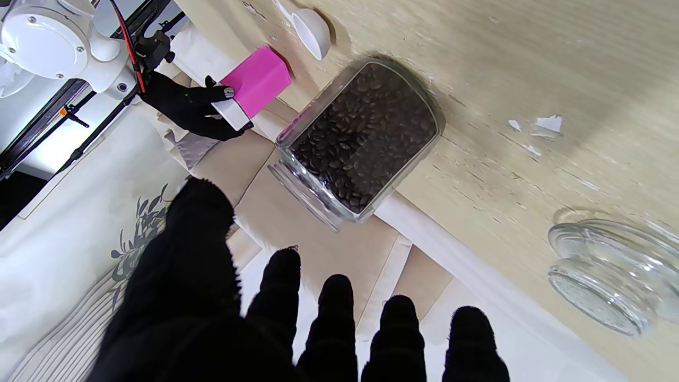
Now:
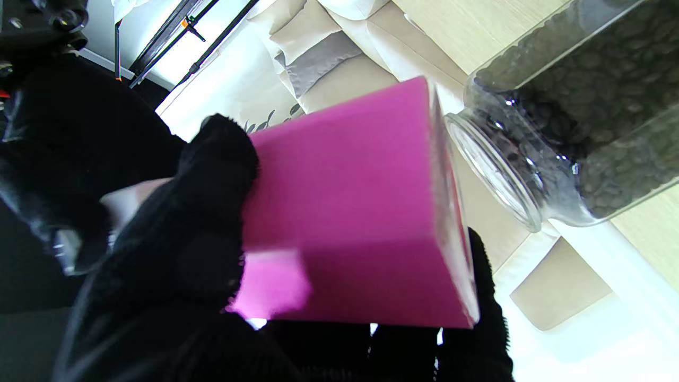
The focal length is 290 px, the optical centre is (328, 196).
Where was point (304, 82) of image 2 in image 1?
[195, 155]
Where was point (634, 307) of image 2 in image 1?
[470, 285]
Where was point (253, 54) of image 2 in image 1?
[141, 135]
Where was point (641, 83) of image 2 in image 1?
[347, 134]
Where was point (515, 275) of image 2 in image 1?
[389, 284]
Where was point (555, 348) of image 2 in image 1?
[429, 334]
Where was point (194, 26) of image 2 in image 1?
[74, 114]
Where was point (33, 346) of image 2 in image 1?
out of view
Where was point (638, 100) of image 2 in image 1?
[347, 143]
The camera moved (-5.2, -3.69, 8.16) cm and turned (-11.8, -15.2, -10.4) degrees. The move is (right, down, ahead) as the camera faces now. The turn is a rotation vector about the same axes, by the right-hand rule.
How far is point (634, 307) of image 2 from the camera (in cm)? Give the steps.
Same point in image 1: (470, 285)
Lens distortion: too large to triangulate
Estimated depth: about 38.4 cm
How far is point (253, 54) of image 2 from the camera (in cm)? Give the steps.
Same point in image 1: (141, 135)
Lens distortion: small
With the camera's turn undone = (141, 135) rotated by (11.8, 15.2, 10.4) degrees = (244, 55)
Parallax in x = 244 - 253 = -9 px, too small to triangulate
Estimated depth: about 92.8 cm
